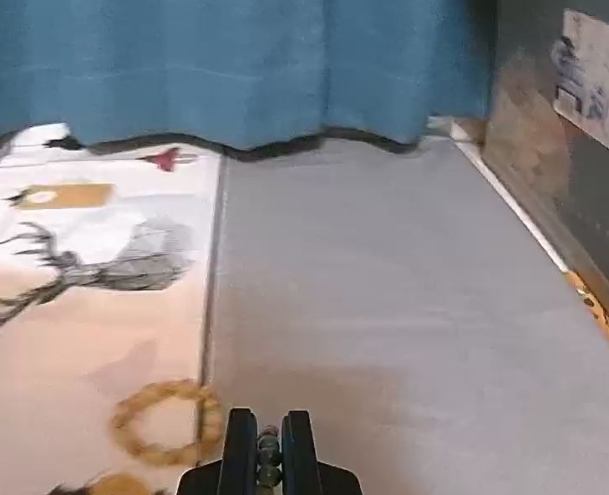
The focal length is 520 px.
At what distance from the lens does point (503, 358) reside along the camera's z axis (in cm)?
37.4

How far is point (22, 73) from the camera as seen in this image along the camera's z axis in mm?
624

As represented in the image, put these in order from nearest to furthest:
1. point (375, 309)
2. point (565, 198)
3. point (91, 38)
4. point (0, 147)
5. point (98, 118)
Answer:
point (375, 309)
point (565, 198)
point (91, 38)
point (98, 118)
point (0, 147)

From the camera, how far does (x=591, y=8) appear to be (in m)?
0.389

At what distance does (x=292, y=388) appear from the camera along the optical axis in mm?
341

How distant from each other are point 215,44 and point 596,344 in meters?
0.506

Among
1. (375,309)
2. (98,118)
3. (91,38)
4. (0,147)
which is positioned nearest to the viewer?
(375,309)

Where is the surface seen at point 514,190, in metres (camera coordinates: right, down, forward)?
(0.264, -0.075, 0.610)

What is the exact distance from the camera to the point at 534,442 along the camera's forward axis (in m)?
0.308

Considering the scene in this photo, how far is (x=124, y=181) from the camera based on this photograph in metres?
0.586

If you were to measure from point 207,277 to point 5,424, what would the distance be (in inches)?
8.38

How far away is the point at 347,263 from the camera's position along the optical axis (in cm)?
47.2

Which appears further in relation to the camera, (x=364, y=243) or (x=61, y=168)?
(x=61, y=168)

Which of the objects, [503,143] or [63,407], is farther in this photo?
[503,143]

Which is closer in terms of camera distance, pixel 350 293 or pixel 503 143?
pixel 350 293

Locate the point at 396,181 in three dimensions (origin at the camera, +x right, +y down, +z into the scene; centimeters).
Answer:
(11.3, -8.2, 62.4)

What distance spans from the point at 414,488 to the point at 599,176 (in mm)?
337

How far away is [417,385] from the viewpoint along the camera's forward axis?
35.1 centimetres

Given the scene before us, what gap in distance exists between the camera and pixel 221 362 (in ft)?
1.175

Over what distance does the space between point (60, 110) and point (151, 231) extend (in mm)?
300

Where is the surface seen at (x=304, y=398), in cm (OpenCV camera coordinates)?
(0.1, 10.1, 33.6)

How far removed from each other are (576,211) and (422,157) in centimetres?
26.0

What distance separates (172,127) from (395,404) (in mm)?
465
